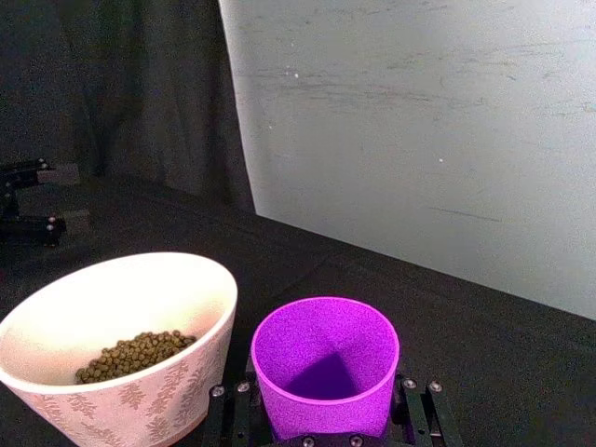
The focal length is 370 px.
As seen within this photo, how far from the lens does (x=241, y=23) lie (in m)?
0.832

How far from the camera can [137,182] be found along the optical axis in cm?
73.9

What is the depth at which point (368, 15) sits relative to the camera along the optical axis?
641 millimetres

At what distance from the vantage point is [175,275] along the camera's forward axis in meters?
0.279

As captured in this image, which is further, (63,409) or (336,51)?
(336,51)

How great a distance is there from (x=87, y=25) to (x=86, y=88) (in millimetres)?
119

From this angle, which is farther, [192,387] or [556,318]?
[556,318]

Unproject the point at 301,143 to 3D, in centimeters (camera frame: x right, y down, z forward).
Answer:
(0.9, -18.3, 83.6)

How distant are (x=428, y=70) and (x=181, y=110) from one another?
55.3 cm

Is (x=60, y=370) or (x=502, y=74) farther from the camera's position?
(x=502, y=74)

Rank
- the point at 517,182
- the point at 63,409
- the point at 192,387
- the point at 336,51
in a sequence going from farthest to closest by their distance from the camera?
the point at 336,51
the point at 517,182
the point at 192,387
the point at 63,409

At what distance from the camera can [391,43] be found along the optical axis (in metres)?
0.632

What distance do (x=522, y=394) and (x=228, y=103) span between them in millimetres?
751

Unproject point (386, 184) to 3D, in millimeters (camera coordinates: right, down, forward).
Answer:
(179, -78, 732)

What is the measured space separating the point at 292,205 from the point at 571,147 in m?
0.575

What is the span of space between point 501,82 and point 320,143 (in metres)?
0.363

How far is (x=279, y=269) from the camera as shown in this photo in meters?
0.404

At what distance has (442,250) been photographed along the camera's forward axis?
703mm

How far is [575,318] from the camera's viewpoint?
0.309 m

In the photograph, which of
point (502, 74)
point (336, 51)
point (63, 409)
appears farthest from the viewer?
point (336, 51)

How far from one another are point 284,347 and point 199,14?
826 millimetres

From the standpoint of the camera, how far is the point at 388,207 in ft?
2.451

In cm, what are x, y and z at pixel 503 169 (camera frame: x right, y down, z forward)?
(33.1, -8.9, 58.6)
